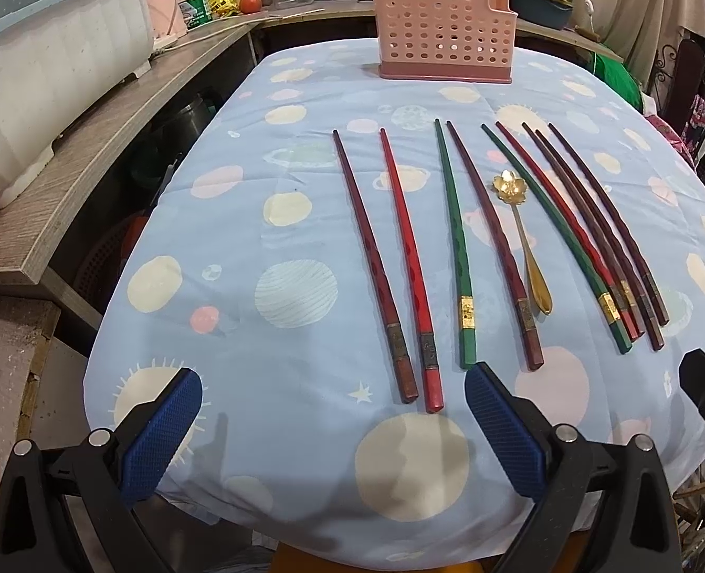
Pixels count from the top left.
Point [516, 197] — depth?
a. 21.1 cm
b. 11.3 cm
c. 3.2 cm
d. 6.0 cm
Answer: a
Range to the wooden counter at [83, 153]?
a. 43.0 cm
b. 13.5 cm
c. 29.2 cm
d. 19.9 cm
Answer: d
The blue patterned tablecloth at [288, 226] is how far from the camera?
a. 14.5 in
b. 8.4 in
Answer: b
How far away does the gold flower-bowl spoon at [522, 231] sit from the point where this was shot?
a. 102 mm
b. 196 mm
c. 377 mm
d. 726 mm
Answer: b
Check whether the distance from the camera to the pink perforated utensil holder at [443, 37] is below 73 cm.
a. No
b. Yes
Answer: b
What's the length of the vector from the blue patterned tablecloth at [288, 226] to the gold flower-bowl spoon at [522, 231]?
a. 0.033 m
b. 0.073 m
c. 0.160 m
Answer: c
